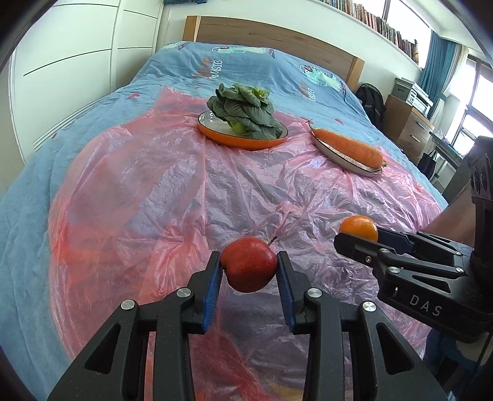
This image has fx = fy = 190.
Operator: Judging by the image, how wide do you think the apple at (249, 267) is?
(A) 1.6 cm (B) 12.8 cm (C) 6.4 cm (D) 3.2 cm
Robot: D
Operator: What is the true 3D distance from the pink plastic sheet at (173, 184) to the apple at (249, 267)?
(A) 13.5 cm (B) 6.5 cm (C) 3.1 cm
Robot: A
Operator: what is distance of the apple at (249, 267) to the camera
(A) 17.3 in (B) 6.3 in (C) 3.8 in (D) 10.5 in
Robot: C
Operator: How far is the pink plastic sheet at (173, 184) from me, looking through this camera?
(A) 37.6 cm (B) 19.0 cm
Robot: B
